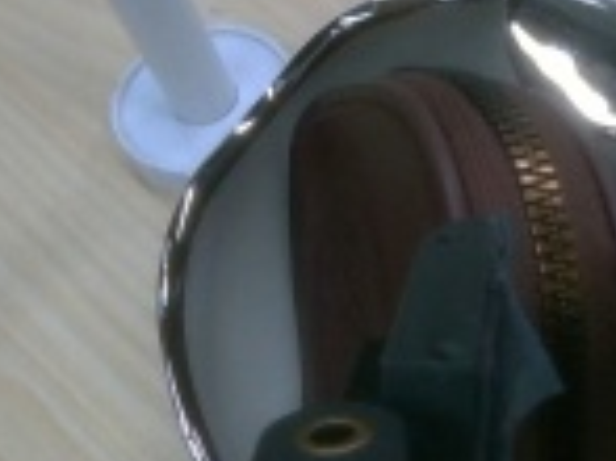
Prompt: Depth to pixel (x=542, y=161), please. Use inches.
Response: Approximately 4.2 in.

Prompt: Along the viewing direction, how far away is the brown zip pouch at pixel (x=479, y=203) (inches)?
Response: 4.1 in or so.

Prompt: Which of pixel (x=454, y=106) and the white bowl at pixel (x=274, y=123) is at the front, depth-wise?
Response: The nearer one is pixel (x=454, y=106).

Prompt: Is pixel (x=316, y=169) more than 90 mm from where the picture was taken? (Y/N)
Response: Y

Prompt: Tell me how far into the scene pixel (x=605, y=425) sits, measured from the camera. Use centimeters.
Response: Its depth is about 9.9 cm.

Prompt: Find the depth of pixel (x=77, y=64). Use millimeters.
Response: It's 343 mm away.

